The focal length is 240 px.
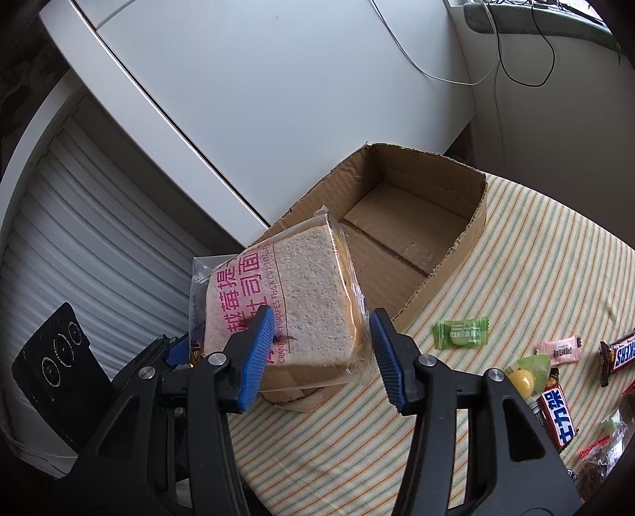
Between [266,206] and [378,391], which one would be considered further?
[266,206]

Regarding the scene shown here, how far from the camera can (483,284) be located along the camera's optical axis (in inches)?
7.17

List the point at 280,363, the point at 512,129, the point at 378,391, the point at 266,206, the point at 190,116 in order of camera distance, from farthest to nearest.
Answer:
the point at 512,129, the point at 266,206, the point at 190,116, the point at 378,391, the point at 280,363

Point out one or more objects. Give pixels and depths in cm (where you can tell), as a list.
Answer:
- brown cardboard box (433, 222): 24.0 cm
- clear printed bag (302, 318)
- striped cloth (528, 254): 16.8 cm
- white slatted panel (91, 246)

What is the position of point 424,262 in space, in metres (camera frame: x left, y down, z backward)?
(-0.102, 0.011, -0.221)

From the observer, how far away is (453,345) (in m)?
0.17

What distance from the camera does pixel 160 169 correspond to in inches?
7.86

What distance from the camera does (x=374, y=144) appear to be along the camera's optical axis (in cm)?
27.4

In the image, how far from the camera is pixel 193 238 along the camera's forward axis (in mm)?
388

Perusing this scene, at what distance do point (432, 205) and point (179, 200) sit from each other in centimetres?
36.2

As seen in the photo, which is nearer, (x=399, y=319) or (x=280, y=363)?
(x=280, y=363)

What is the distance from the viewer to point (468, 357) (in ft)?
0.51

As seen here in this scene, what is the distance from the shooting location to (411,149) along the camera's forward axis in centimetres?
23.5

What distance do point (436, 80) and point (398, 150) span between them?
299mm

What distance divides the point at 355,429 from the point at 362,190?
0.27 meters

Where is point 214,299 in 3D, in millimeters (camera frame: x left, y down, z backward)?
(66, 30, -144)

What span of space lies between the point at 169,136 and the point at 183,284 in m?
0.31

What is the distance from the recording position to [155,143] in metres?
0.18
